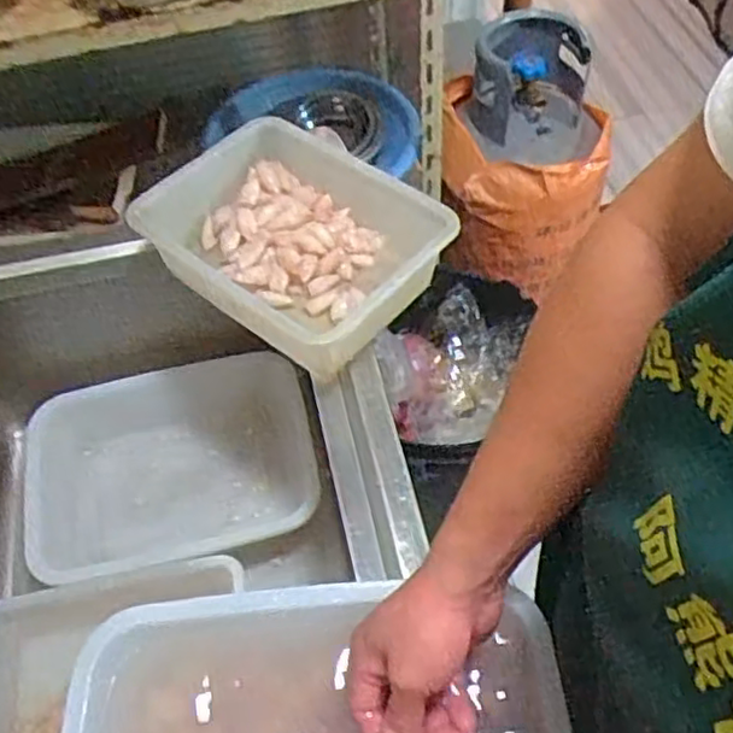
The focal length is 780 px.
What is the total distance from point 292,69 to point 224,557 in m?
0.79

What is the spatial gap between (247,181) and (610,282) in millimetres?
552

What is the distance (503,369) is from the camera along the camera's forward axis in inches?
49.94

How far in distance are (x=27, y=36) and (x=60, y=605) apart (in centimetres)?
61.6

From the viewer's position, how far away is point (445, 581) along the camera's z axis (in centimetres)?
48.7

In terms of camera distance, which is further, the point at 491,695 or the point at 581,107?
the point at 581,107

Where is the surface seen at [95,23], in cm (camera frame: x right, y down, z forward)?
(-30.2, -38.2, 87.3)

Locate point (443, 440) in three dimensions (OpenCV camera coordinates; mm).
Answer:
(115, 111, 1177)

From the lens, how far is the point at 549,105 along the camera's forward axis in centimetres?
129.9

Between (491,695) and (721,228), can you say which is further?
(491,695)

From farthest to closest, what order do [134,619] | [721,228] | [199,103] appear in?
[199,103] → [134,619] → [721,228]

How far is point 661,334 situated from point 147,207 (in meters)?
0.59

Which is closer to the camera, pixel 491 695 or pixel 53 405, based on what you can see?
pixel 491 695

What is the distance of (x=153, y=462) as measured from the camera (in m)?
0.99

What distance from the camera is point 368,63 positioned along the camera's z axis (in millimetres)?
1314

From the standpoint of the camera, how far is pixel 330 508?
3.002 ft

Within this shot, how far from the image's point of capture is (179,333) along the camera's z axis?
0.93 meters

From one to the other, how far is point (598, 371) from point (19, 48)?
0.75m

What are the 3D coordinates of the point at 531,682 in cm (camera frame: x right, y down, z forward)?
(11.2, 21.5, 53.2)

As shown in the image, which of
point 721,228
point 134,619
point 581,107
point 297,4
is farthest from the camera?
point 581,107

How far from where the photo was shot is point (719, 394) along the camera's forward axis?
30.1 cm

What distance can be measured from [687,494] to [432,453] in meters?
0.82

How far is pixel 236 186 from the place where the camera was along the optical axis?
2.821ft
